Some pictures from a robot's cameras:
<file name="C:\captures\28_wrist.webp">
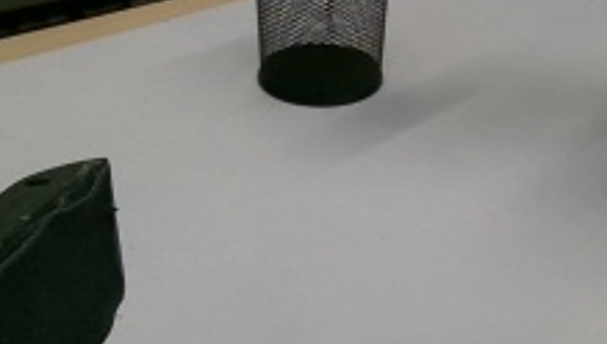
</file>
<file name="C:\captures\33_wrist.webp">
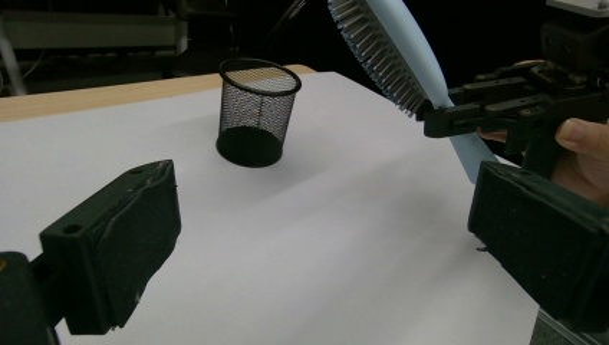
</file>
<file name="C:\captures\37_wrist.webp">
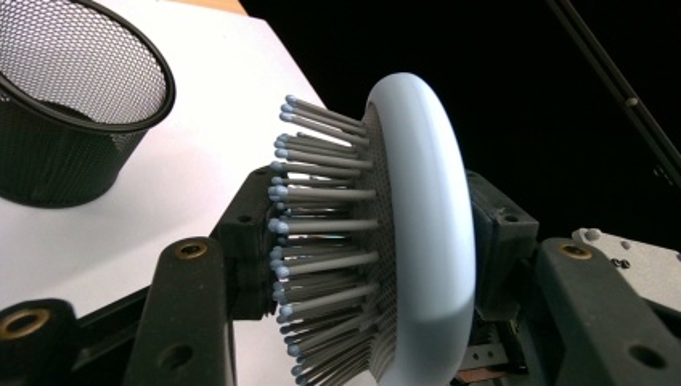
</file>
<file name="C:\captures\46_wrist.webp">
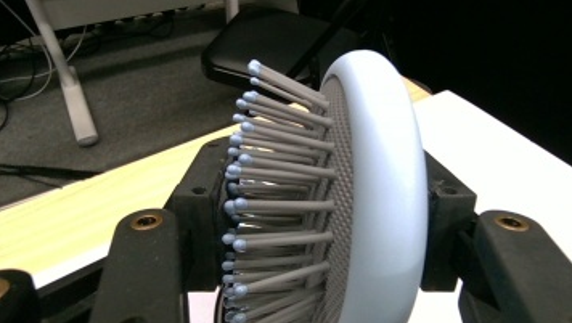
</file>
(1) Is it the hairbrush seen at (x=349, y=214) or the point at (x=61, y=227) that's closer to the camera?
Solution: The hairbrush seen at (x=349, y=214)
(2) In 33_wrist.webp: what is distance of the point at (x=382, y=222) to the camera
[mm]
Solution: 345 millimeters
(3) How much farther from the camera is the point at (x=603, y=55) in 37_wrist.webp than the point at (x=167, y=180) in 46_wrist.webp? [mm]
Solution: 259 millimeters
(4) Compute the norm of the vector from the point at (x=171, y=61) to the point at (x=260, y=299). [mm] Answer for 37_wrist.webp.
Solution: 355 millimeters
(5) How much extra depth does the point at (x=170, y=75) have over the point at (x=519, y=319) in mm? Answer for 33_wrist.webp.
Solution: 748 millimeters
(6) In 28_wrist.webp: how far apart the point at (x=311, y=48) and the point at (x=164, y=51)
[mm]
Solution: 141 millimeters
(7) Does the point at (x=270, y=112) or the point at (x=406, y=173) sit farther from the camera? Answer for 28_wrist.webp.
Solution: The point at (x=270, y=112)
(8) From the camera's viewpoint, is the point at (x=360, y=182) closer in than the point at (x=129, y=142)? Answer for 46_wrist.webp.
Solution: Yep
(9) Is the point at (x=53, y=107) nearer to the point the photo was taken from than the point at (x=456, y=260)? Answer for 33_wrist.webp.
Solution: Nope
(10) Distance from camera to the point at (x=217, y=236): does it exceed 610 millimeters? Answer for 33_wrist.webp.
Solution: Nope
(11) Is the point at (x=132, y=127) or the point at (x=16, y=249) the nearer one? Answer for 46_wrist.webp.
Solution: The point at (x=16, y=249)
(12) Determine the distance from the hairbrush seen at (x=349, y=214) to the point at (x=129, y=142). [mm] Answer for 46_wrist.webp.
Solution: 1305 millimeters
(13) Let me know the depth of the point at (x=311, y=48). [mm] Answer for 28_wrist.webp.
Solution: 355 millimeters
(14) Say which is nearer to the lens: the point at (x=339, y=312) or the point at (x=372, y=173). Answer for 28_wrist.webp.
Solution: The point at (x=339, y=312)
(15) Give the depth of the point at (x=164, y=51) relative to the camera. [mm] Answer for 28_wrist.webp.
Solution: 448 millimeters
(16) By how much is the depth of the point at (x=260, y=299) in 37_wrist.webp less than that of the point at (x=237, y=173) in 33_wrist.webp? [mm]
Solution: 269 millimeters
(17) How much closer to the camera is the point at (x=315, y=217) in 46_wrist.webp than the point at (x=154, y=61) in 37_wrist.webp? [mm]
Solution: 126 millimeters
